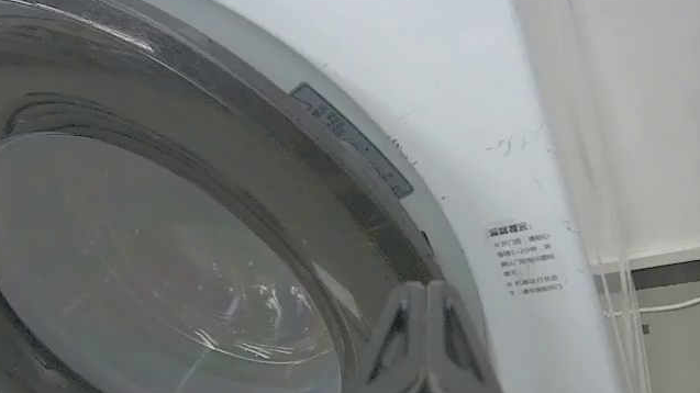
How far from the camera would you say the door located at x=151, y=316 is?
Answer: Maybe 48.7 centimetres.
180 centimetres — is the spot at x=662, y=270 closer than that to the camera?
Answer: Yes
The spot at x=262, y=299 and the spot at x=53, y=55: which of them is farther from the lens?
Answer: The spot at x=262, y=299, I'd say.
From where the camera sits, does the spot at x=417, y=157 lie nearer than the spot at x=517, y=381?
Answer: Yes
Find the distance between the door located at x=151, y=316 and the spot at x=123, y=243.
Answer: They're about 7.8 centimetres apart.
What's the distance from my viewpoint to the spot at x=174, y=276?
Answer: I'd estimate 45.4 centimetres.
